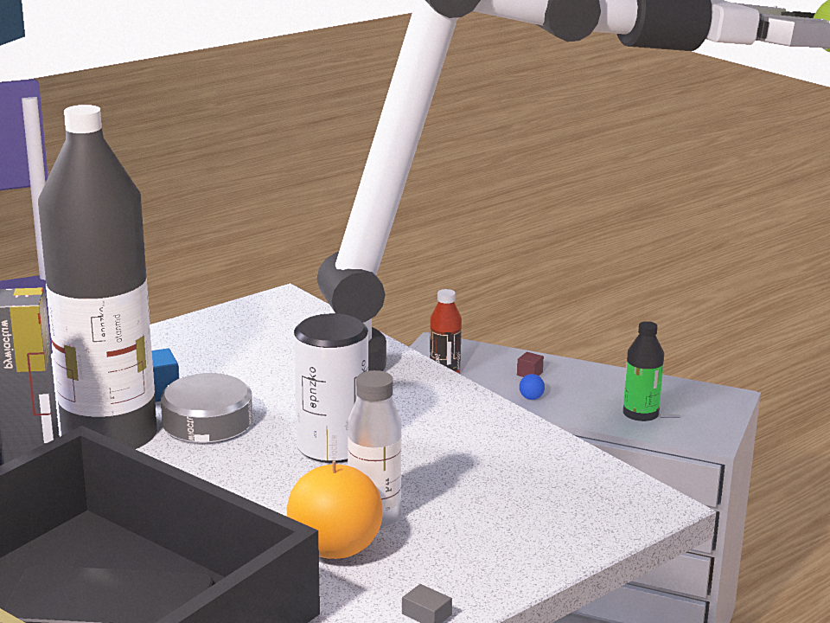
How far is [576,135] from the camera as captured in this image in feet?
17.314

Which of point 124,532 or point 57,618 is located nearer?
point 57,618

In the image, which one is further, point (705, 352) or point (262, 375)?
point (705, 352)

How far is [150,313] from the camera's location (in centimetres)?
381.9

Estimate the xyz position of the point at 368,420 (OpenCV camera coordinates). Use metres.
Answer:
(-0.038, 0.089, 1.191)

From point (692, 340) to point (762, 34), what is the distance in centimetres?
232.5

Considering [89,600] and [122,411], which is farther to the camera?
[122,411]

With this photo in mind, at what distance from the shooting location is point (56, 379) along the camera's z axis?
4.352 feet

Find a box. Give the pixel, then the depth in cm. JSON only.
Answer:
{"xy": [25, 374], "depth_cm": 119.6}

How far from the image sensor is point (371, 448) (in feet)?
3.926

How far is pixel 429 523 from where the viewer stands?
4.046ft

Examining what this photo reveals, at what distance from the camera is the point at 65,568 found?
1.147 meters

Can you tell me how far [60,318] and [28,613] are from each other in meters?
0.291

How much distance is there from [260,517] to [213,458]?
9.37 inches

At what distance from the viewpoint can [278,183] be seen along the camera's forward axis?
4.761 m

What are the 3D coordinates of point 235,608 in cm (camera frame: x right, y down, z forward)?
(-12.6, 20.8, 102.8)

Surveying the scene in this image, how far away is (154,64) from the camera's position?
6115mm

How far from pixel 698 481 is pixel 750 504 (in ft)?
2.442
